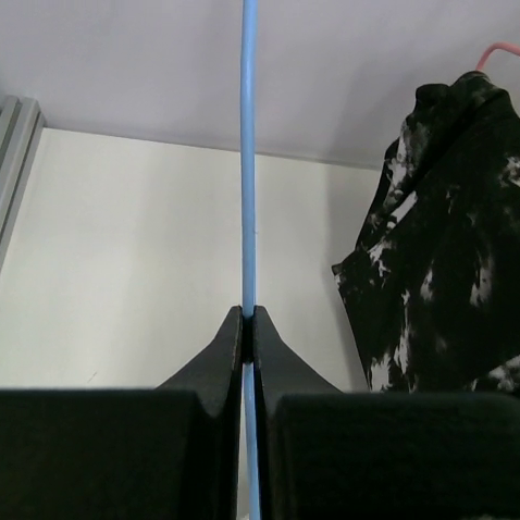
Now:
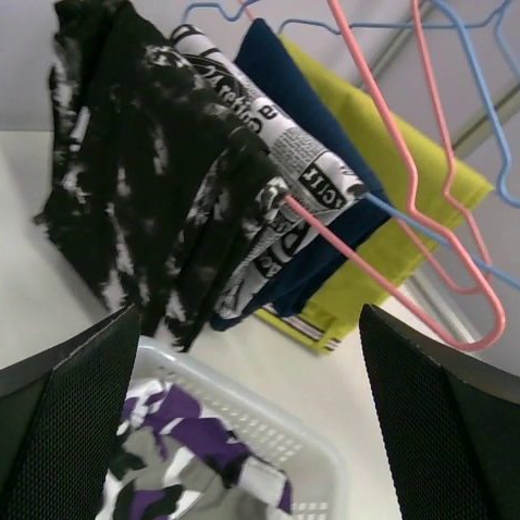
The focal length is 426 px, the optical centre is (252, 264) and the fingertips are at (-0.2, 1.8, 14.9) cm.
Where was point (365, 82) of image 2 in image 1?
out of view
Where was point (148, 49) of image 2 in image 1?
[510, 161]
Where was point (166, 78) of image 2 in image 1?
out of view
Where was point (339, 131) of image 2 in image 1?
out of view
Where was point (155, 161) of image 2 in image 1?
[473, 288]
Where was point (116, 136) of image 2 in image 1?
[437, 236]
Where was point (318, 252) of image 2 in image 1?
out of view
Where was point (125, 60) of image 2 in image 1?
[476, 167]
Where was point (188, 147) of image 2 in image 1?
out of view
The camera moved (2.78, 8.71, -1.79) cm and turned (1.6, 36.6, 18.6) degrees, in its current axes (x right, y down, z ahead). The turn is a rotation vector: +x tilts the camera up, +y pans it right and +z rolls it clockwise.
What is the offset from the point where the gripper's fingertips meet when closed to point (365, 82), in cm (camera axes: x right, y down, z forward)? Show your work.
Match in image 1: out of view, so can't triangulate
Estimated depth: about 21.4 cm
Right of the camera = (x - centre x) * depth / focal length = (365 - 252) * 21.4 / 426 = 5.7 cm
Down from the camera = (y - centre y) * depth / focal length = (82 - 264) * 21.4 / 426 = -9.1 cm
Offset = (right, down, depth) - fingertips = (5.7, -9.1, 21.4) - (-0.2, 1.8, 14.9) = (5.9, -10.9, 6.5) cm
Between the fingers? no
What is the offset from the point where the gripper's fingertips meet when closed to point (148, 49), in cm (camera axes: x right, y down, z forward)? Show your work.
Match in image 1: (510, 161)
Lens distortion: small
Without the rotation = (510, 161) rotated by (-1.6, -36.6, -18.6) degrees = (178, 160)
Parallax in y = 160 - 49 = 111 px
Pixels from centre = 160 - 264 = -104 px
Depth = (focal length * move down - pixels from centre * move ahead) / parallax = (426 * 8.71 - (-104) * (-1.79)) / 111 = (3710.46 - 186.16) / 111 = 3524.3 / 111 = 31.8 cm
Right of the camera = (x - centre x) * depth / focal length = (148 - 252) * 31.8 / 426 = -7.8 cm
Down from the camera = (y - centre y) * depth / focal length = (49 - 264) * 31.8 / 426 = -16.0 cm
Offset = (right, down, depth) - fingertips = (-7.8, -16.0, 31.8) - (-0.2, 1.8, 14.9) = (-7.6, -17.8, 16.9) cm
Between the fingers? no
